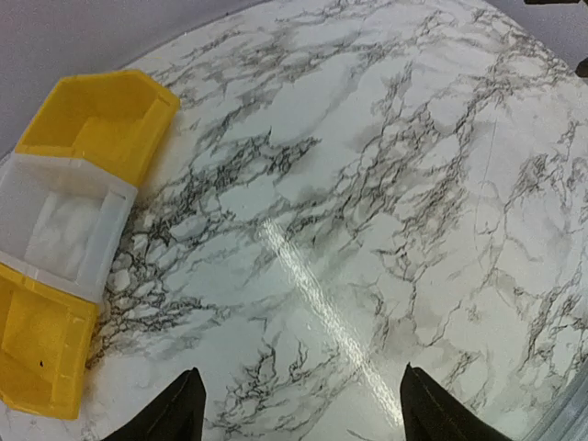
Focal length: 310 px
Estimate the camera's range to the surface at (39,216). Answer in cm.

30.3 cm

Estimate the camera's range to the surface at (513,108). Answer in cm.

34.3 cm

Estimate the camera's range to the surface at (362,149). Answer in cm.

31.9 cm

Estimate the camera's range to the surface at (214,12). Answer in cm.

44.2 cm

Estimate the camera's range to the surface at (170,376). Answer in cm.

24.1 cm

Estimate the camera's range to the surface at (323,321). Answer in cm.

25.7 cm

